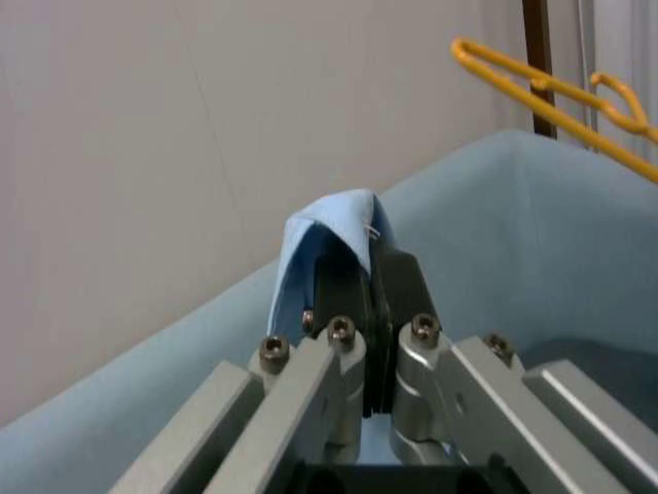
The camera sees the surface at column 410, row 22 at a depth of 73 cm.
The camera is separated from the surface at column 458, row 86 by 80 cm.
Looking through the camera, the surface at column 243, row 29 is about 59 cm away.
From where the picture was taken, the surface at column 518, row 244 is about 71 cm away.
The surface at column 474, row 245 has a depth from the camera of 68 cm.
